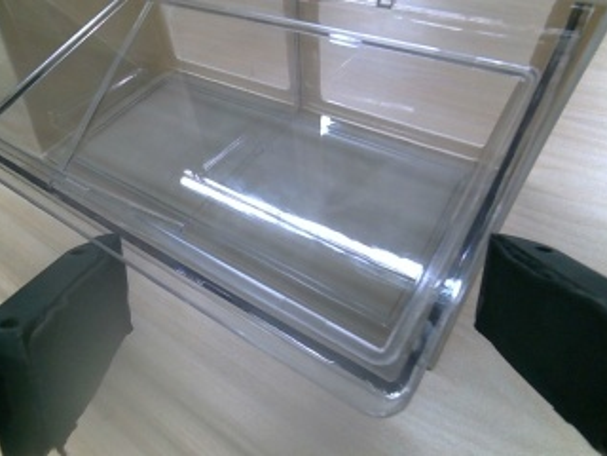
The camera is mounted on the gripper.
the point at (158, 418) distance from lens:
6.4 in
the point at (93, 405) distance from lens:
6.5 in
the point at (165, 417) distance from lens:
6.4 in
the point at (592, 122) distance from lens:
10.3 in
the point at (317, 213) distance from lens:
8.8 in
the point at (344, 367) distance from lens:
3.6 in
